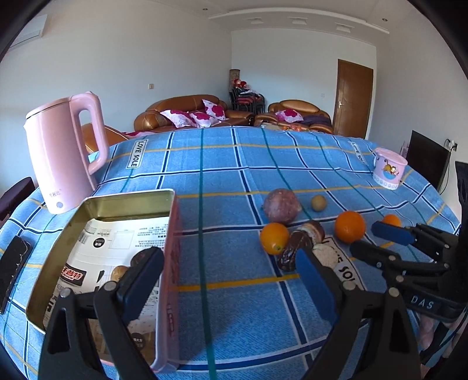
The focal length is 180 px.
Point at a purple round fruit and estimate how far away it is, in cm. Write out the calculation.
Position in the image: (281, 206)
Edges: (273, 190), (289, 223)
Size in the image = √((289 - 273)² + (223 - 190)²) = 37 px
True size ≈ 4.7 cm
Distance = focal length × true size / size in the image = 180 × 4.7 / 37 = 22.9 cm
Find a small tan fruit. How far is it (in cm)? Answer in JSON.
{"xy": [318, 203], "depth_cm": 24.9}
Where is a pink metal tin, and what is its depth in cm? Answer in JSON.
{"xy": [171, 234], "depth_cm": 16.3}
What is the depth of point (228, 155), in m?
0.381
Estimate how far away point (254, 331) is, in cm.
11.9
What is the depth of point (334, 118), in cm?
329.6
